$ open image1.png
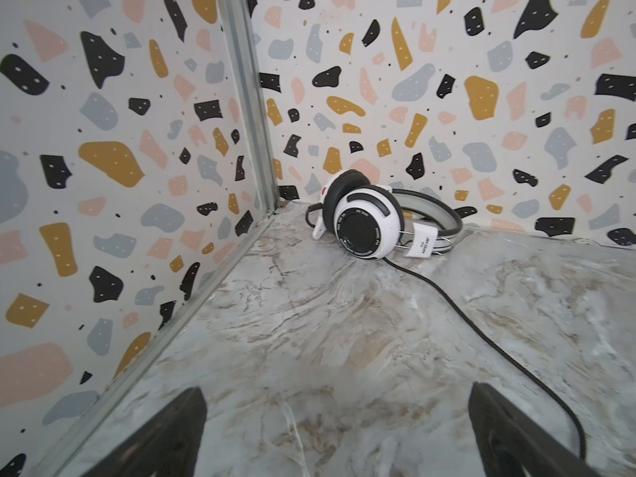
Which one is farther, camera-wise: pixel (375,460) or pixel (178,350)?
pixel (178,350)
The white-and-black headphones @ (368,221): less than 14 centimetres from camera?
no
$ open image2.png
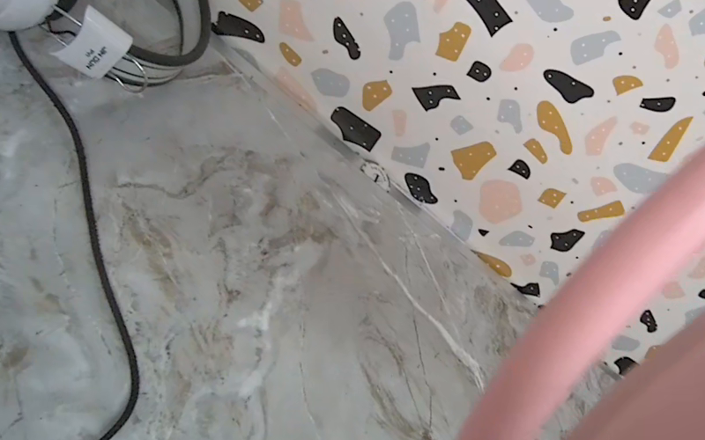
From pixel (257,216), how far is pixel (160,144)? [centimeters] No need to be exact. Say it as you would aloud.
nine centimetres
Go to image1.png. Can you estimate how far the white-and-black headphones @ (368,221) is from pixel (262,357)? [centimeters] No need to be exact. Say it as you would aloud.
twenty centimetres
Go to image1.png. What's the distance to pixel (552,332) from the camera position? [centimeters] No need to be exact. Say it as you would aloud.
twenty-eight centimetres
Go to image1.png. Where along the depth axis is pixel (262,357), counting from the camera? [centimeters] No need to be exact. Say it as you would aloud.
twenty-nine centimetres
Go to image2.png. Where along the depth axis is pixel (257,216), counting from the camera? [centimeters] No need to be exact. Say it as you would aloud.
fifty-one centimetres
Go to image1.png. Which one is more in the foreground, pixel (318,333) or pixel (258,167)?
pixel (318,333)
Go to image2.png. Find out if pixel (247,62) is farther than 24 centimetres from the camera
yes
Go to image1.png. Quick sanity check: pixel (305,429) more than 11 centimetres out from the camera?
yes
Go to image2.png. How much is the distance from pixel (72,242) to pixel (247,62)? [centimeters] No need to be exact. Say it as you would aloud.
twenty-five centimetres
